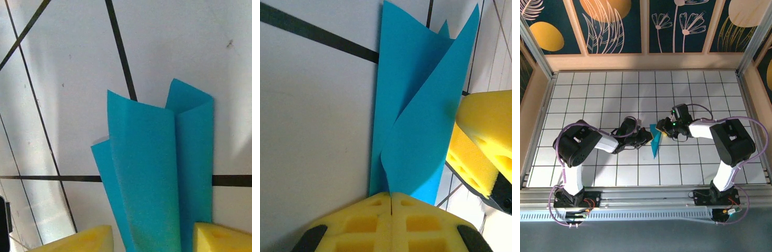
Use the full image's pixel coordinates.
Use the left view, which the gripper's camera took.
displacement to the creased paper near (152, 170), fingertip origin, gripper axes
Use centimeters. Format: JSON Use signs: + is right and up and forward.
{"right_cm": 0.0, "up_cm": 3.2, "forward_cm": -0.2}
